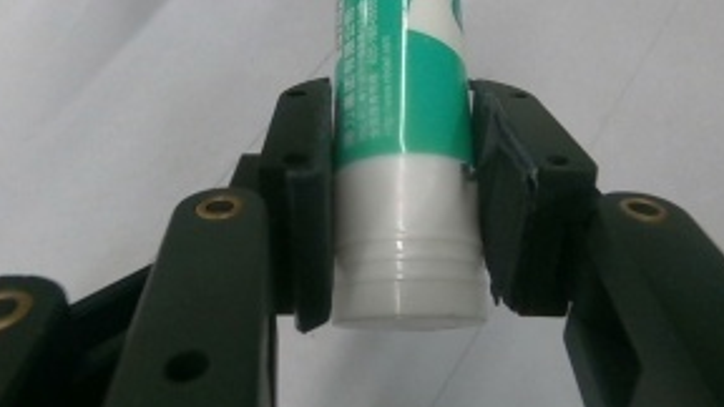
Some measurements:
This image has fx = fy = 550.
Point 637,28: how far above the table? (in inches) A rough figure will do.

0 in

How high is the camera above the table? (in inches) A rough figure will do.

6 in

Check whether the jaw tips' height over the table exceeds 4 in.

No

